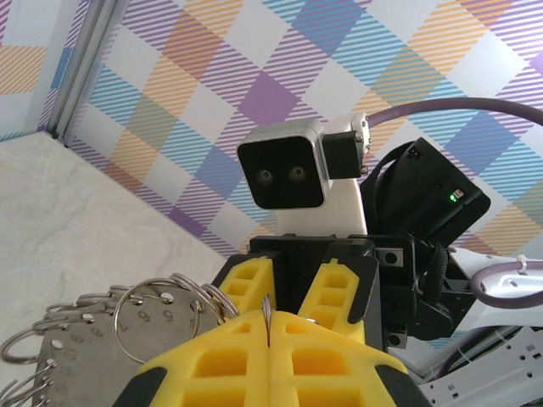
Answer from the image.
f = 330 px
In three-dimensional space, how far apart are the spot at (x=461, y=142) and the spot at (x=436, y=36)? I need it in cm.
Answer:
19
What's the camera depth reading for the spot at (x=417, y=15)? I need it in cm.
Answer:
54
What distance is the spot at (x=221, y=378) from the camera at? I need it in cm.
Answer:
6
